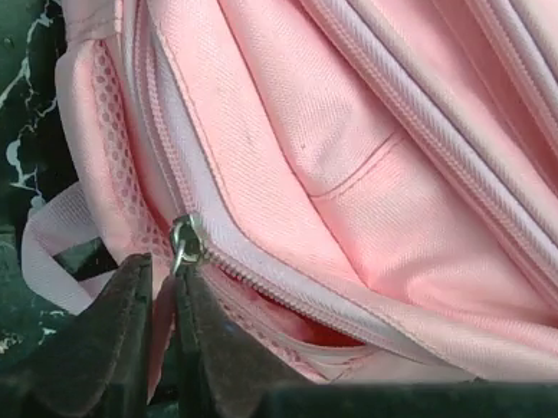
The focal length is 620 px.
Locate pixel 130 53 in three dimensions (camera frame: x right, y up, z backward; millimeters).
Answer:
(-36, 38, -147)

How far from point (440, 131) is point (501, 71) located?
0.03 metres

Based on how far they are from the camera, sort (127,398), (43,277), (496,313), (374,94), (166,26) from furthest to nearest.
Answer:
1. (43,277)
2. (496,313)
3. (374,94)
4. (166,26)
5. (127,398)

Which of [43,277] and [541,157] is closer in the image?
[541,157]

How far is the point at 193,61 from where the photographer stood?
0.14m

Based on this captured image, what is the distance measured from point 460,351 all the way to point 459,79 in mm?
71

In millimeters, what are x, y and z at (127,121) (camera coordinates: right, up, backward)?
(-39, 23, -157)

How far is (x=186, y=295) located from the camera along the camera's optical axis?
0.12 m

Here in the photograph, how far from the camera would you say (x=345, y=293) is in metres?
0.16

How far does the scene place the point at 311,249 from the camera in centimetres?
16.0

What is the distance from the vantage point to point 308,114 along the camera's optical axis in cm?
15.9

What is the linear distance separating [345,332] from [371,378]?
0.02 m

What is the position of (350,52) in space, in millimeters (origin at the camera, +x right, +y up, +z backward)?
(17, 39, -159)

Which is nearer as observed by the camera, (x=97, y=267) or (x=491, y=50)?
(x=491, y=50)

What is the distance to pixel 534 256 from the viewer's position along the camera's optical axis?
0.18m

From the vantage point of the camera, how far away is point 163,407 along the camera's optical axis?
26.5cm

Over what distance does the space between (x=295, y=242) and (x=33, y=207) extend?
0.12m

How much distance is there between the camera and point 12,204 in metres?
0.22

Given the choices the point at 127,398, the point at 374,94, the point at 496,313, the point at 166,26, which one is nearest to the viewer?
the point at 127,398

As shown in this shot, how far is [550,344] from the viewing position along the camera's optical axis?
188 millimetres

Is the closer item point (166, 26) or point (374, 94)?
point (166, 26)

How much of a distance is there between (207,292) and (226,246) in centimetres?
2.6

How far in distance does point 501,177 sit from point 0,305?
0.18 metres
